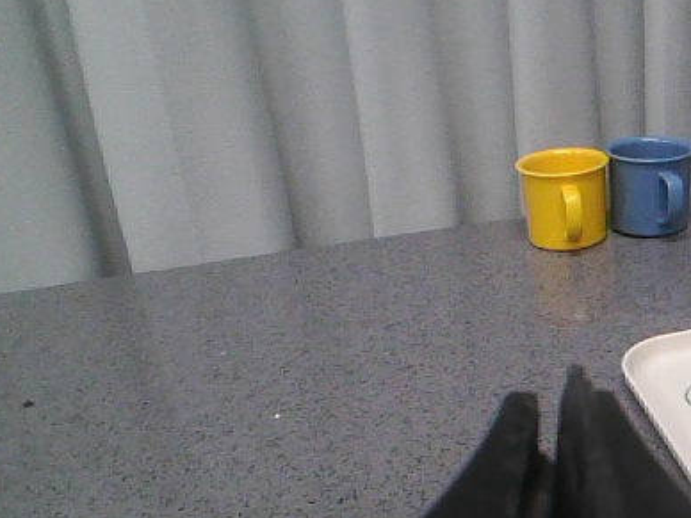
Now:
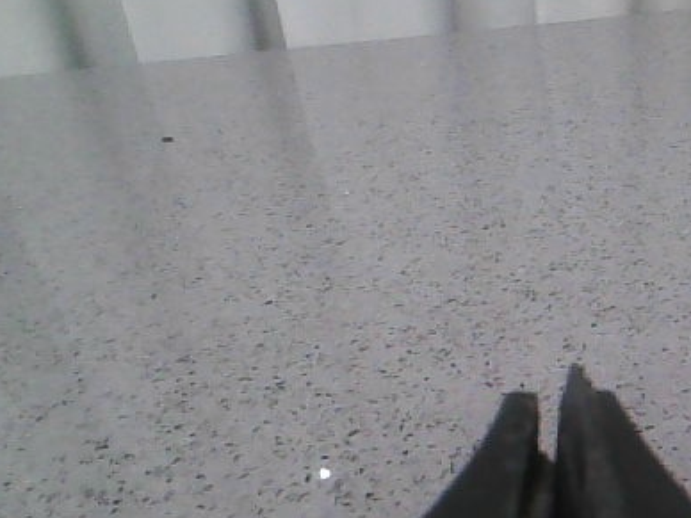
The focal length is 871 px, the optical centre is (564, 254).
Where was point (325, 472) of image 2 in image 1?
out of view
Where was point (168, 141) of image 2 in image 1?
[24, 400]
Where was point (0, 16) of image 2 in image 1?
out of view
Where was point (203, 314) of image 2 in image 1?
out of view
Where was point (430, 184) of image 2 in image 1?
[286, 448]
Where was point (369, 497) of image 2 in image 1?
out of view
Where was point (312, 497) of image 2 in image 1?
out of view
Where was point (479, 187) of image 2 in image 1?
[331, 451]
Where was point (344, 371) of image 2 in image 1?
out of view
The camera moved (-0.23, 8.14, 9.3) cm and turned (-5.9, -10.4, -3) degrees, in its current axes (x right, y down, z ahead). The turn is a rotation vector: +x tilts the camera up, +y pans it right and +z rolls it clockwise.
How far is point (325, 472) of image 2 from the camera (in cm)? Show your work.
Match in image 1: out of view, so can't triangulate
Estimated depth ≈ 22.9 cm
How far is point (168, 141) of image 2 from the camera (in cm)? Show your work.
Match in image 1: (24, 400)
Lens distortion: small
Without the rotation = (24, 400) rotated by (5.9, 10.4, 3) degrees = (223, 278)
Disparity in y = 278 − 141 = 137 px
Pixels from centre = 278 − 254 = 24 px
Depth = (focal length × move down − pixels from centre × move ahead) ÷ disparity = (871 × 8.14 − 24 × 9.3) ÷ 137 = (7089.94 − 223.2) ÷ 137 = 6866.74 ÷ 137 = 50.1 cm
